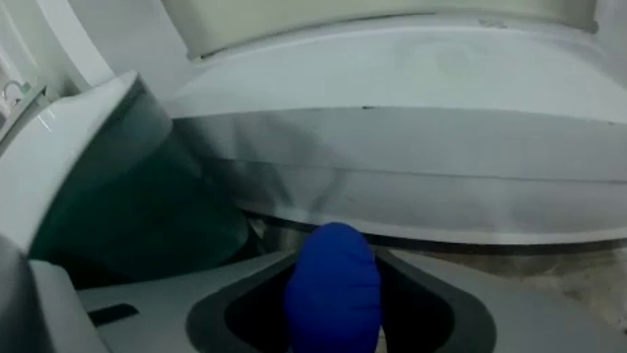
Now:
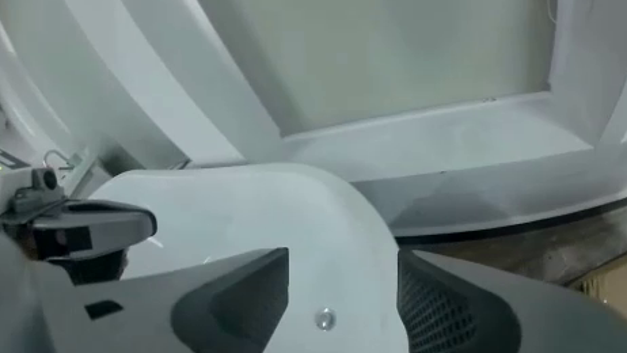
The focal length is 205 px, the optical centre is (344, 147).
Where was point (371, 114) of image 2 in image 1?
[295, 27]
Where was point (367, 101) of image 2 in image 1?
[287, 2]
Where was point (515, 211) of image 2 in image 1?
[508, 224]
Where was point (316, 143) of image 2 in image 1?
[222, 69]
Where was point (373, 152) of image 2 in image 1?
[274, 77]
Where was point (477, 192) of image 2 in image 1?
[450, 177]
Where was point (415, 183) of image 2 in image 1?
[321, 134]
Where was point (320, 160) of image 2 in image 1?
[210, 89]
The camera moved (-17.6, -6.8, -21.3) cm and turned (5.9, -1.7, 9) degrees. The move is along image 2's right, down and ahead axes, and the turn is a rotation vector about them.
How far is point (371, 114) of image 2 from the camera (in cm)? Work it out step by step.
In image 1: (295, 27)
Lens distortion: too large to triangulate
Depth ≈ 55.6 cm
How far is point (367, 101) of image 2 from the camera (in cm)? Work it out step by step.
In image 1: (287, 2)
Lens distortion: too large to triangulate
Depth ≈ 52.5 cm
